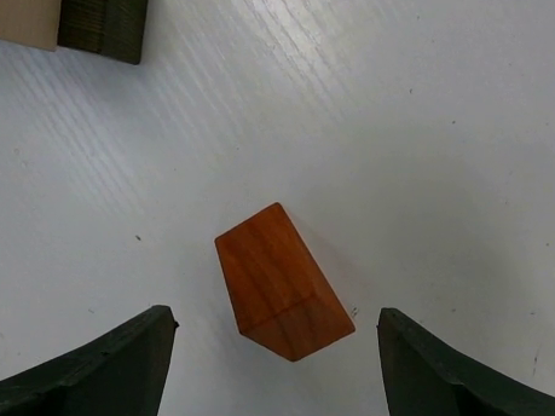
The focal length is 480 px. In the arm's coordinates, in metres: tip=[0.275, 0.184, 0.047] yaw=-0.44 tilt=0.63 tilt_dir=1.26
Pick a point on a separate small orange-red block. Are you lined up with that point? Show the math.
Separate small orange-red block: pixel (288, 308)
Where the gripper would land if lowered vertically: (276, 309)
Offset right in the image ≈ 0.004 m
Offset up in the image ≈ 0.001 m
Image right, in the arm's axes = (cos(yaw), sin(yaw)) = (cos(-0.44), sin(-0.44)) = (0.905, -0.426)
Image up, in the arm's axes = (-sin(yaw), cos(yaw)) = (0.426, 0.905)
Move = offset right × image right + offset up × image up = 0.004 × (0.905, -0.426) + 0.001 × (0.426, 0.905) = (0.004, -0.001) m
Goal = tip + move = (0.275, 0.184) + (0.004, -0.001) = (0.279, 0.183) m
Distance to move = √(0.004² + (-0.001)²) = 0.004 m
Lined up (within 0.02 m)? 0.004 < 0.02, so yes
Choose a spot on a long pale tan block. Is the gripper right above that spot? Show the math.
Long pale tan block: pixel (22, 11)
Where the gripper would land if lowered vertically: (276, 309)
Offset right in the image ≈ -0.063 m
Offset up in the image ≈ 0.086 m
Image right, in the arm's axes = (cos(yaw), sin(yaw)) = (cos(-0.44), sin(-0.44)) = (0.905, -0.426)
Image up, in the arm's axes = (-sin(yaw), cos(yaw)) = (0.426, 0.905)
Move = offset right × image right + offset up × image up = -0.063 × (0.905, -0.426) + 0.086 × (0.426, 0.905) = (-0.020, 0.105) m
Goal = tip + move = (0.275, 0.184) + (-0.020, 0.105) = (0.255, 0.289) m
Distance to move = √((-0.020)² + 0.105²) = 0.107 m
Lined up (within 0.02 m)? 0.107 ≥ 0.02, so no
